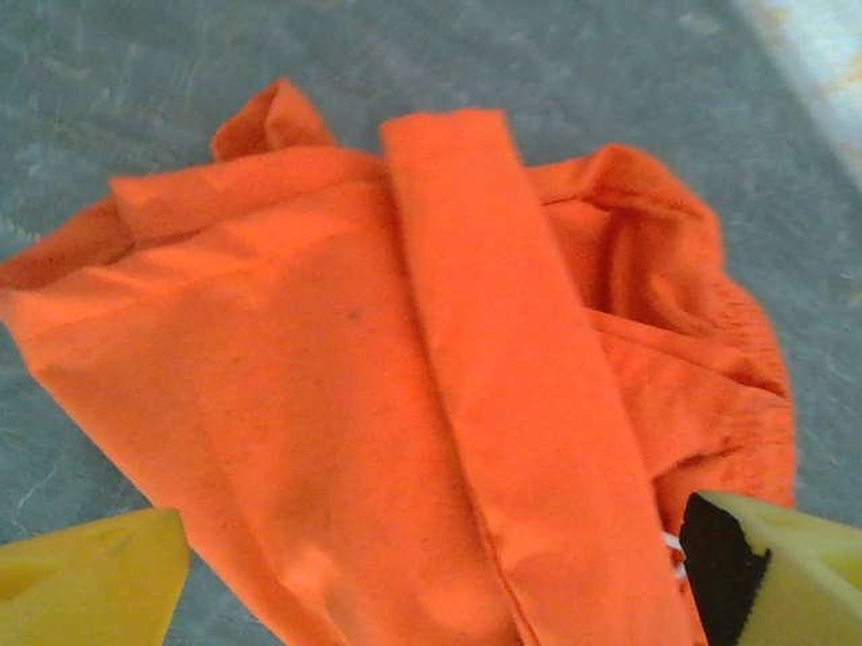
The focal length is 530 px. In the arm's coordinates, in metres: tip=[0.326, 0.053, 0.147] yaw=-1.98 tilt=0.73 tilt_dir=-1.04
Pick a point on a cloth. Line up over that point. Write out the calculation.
Cloth: pixel (426, 384)
Spot straight below the gripper: (292, 454)
Gap right in the image ≈ 0.042 m
Gap up in the image ≈ 0.025 m
Image right, in the arm's axes = (cos(yaw), sin(yaw)) = (cos(-1.98), sin(-1.98)) = (-0.398, -0.917)
Image up, in the arm's axes = (-sin(yaw), cos(yaw)) = (0.917, -0.398)
Move = gap right · image right + gap up · image up = 0.042 · (-0.398, -0.917) + 0.025 · (0.917, -0.398) = (0.006, -0.048) m
Goal = tip + move = (0.326, 0.053) + (0.006, -0.048) = (0.332, 0.005) m
Distance to move = √(0.006² + (-0.048)²) = 0.048 m
Already lined up (within 0.02 m)? 0.048 ≥ 0.02, so no
